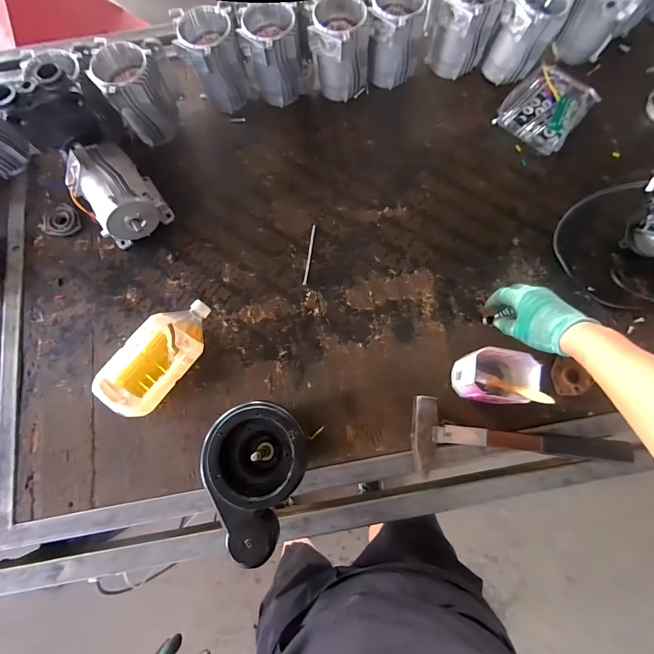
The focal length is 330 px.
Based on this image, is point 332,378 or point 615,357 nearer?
point 615,357

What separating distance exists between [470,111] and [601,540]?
52.20 inches

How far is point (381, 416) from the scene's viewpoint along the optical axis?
22.00 inches

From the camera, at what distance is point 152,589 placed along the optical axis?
3.699ft

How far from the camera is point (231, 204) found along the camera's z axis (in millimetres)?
657

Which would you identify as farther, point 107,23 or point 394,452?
point 107,23

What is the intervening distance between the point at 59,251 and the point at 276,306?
43.6 centimetres

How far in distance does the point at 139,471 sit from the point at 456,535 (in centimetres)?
116.6

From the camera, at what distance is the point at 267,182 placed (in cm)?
65.9

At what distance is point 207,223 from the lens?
65.2cm

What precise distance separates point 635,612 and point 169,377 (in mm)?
1487

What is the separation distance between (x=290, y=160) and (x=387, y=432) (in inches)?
22.10

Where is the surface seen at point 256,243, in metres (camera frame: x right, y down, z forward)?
(-0.136, -0.162, 0.636)

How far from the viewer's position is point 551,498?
1134 millimetres

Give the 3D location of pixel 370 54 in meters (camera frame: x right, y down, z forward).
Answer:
(0.088, -0.547, 0.658)

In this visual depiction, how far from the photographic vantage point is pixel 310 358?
584 mm

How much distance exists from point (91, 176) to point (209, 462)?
515mm

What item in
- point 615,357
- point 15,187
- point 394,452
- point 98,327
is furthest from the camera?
point 15,187

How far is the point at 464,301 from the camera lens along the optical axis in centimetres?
60.2

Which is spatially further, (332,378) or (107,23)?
(107,23)

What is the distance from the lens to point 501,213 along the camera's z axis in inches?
25.49

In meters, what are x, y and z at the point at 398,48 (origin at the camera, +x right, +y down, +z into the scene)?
(0.135, -0.527, 0.621)

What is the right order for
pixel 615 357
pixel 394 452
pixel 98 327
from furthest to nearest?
1. pixel 98 327
2. pixel 394 452
3. pixel 615 357
